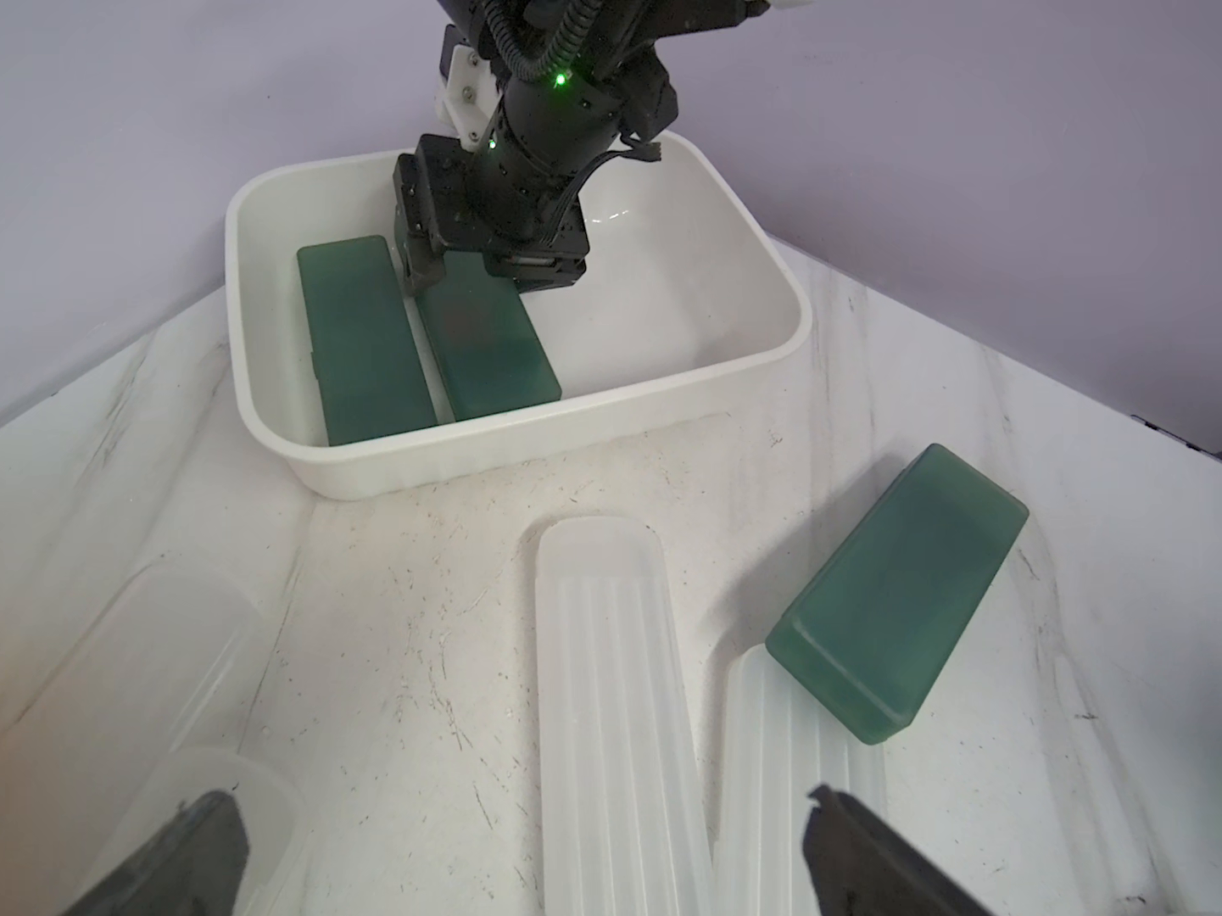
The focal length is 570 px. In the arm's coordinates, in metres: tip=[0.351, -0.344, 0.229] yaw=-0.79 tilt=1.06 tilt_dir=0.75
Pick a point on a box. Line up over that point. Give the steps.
Box: at (527, 453)
Spot straight below the gripper: (519, 882)
Gap right in the image ≈ 0.003 m
Gap up in the image ≈ 0.215 m
Image right, in the arm's axes = (cos(yaw), sin(yaw)) = (cos(-0.79), sin(-0.79)) = (0.704, -0.710)
Image up, in the arm's axes = (-sin(yaw), cos(yaw)) = (0.710, 0.704)
Move = gap right × image right + gap up × image up = 0.003 × (0.704, -0.710) + 0.215 × (0.710, 0.704) = (0.155, 0.149) m
Goal = tip + move = (0.351, -0.344) + (0.155, 0.149) = (0.506, -0.195) m
Length of the move = √(0.155² + 0.149²) = 0.215 m
Already lined up (within 0.02 m)? 0.215 ≥ 0.02, so no
